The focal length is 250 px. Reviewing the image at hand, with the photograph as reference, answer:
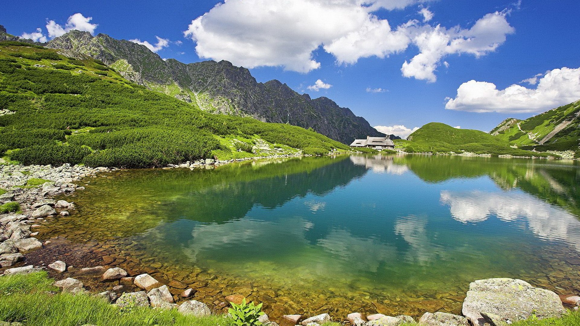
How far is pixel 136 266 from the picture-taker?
1304 cm

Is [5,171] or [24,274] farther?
[5,171]

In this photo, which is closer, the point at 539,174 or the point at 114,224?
the point at 114,224

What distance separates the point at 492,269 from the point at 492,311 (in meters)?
6.12

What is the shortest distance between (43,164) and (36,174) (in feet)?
35.4

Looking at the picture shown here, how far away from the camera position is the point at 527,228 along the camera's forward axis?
21719 mm

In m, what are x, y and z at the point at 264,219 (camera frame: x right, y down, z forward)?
(-2.30, 5.17, 22.83)

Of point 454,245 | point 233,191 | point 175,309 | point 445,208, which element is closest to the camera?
point 175,309

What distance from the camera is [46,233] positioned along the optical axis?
1619cm

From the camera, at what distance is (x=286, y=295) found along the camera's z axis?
1135cm

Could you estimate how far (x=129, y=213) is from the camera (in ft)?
71.7

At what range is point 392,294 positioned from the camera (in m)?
11.8

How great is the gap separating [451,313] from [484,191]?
37217 mm

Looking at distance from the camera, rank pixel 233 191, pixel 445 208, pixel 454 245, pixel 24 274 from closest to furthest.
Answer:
1. pixel 24 274
2. pixel 454 245
3. pixel 445 208
4. pixel 233 191

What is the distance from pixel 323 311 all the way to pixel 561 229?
2466cm

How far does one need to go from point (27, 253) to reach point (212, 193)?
18919 millimetres

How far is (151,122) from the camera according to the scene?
73625 millimetres

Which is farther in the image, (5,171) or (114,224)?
(5,171)

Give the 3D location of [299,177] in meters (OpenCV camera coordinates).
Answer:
(1.85, 2.83, 50.28)

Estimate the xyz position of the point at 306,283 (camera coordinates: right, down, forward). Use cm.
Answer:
(81, 600, 1246)

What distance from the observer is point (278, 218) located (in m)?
23.2

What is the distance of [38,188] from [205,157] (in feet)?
143

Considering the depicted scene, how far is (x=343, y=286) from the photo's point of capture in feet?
40.3
